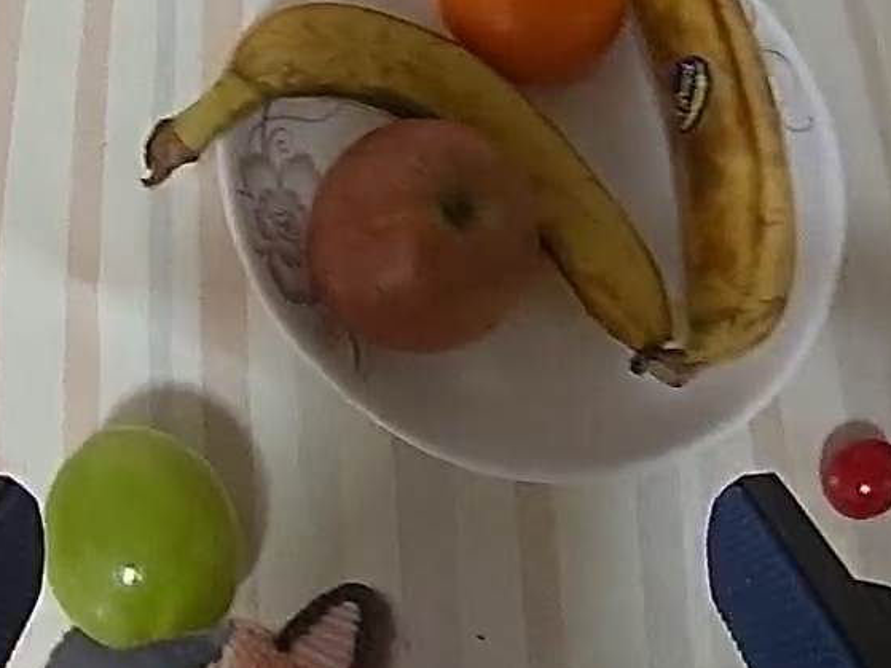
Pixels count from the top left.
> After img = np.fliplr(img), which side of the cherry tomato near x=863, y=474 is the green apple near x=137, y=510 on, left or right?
right
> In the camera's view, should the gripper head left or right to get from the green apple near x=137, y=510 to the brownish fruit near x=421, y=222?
right
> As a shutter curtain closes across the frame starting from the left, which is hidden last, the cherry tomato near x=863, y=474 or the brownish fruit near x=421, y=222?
the cherry tomato
